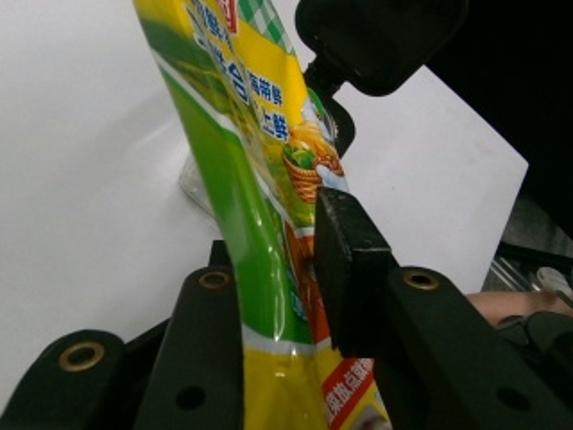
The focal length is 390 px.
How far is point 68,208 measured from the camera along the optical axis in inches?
8.69

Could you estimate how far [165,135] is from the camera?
10.55 inches

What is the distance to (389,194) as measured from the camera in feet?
1.124

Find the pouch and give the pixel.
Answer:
(251, 180)

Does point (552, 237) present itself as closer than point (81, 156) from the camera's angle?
No

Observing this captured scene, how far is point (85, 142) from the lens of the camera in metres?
0.240

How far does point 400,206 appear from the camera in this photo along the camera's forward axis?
34.3 centimetres

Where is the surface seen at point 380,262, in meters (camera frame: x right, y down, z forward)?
(0.018, 0.009, 0.078)

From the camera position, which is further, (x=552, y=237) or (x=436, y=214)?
(x=552, y=237)

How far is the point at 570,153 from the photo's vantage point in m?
1.131

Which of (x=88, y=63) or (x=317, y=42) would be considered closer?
(x=317, y=42)

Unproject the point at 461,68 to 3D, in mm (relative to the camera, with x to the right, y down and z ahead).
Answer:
(487, -410, 1127)

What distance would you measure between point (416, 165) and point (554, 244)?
1.369 m

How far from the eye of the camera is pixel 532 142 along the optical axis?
46.74 inches

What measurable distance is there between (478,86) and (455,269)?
98.2 cm

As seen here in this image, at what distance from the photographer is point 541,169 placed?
124.1cm

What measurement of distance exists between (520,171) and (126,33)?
0.416m

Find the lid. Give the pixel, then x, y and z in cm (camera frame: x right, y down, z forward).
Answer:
(380, 36), at (4.9, -9.4, 20.8)

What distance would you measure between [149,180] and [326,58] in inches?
5.30
